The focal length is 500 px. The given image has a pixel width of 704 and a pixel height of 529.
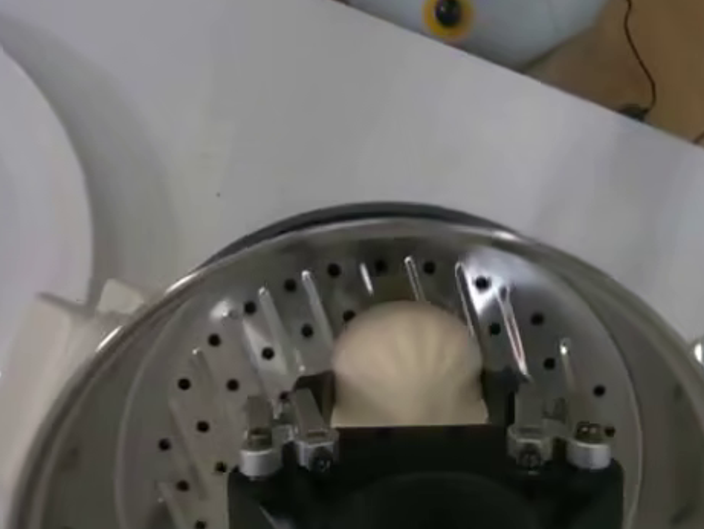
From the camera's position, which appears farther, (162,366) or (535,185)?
(535,185)

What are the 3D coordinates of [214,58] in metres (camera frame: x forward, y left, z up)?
(0.372, 0.097, 0.147)

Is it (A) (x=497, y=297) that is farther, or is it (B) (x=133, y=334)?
(A) (x=497, y=297)

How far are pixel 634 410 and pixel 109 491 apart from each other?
267mm

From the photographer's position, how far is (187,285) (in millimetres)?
178

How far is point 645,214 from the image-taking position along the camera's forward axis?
376mm

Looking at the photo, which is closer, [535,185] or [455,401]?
[455,401]

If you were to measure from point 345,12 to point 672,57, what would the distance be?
1034mm

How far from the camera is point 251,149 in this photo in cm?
38.2

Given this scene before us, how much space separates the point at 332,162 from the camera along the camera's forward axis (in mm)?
382

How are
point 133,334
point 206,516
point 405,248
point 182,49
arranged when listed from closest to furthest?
1. point 133,334
2. point 405,248
3. point 206,516
4. point 182,49

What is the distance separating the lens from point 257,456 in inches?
5.82

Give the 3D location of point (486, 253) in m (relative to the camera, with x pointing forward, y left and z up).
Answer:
(0.242, -0.066, 0.006)

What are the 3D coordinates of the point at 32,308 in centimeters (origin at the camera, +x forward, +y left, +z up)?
(21.1, 12.6, -1.7)

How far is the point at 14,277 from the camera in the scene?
1.296 feet

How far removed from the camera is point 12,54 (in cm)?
37.5

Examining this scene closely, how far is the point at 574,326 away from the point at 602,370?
1.12 inches

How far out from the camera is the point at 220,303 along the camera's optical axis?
0.252 m

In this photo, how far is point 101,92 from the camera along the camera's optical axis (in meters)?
0.378

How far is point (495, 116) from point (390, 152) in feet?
0.273

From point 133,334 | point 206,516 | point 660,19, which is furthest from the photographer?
point 660,19

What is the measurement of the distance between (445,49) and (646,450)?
29.1 cm

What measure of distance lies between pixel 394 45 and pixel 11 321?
352 mm
